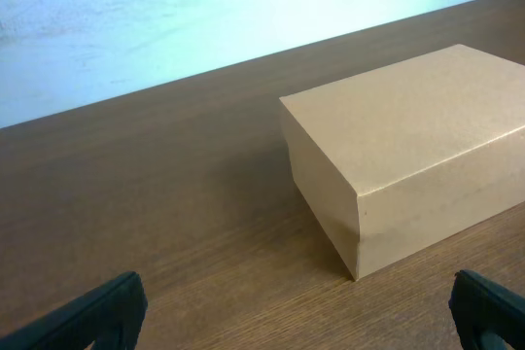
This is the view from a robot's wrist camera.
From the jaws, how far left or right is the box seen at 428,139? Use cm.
8.5 to the right
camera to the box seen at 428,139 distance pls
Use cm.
21.0
